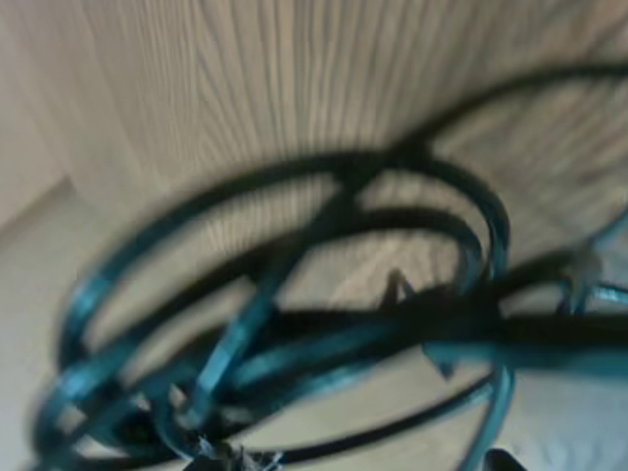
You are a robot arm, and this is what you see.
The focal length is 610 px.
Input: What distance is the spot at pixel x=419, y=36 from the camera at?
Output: About 18.6 centimetres.
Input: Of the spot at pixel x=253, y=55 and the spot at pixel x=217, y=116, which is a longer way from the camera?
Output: The spot at pixel x=217, y=116.
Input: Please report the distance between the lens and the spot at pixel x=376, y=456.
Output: About 81.7 centimetres.
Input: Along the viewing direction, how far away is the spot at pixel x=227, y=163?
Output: About 38.3 centimetres.
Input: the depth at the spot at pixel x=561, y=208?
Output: About 19.5 centimetres.
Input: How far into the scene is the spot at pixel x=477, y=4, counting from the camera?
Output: About 16.1 centimetres.
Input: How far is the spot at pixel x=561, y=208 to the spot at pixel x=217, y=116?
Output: About 20.5 centimetres.
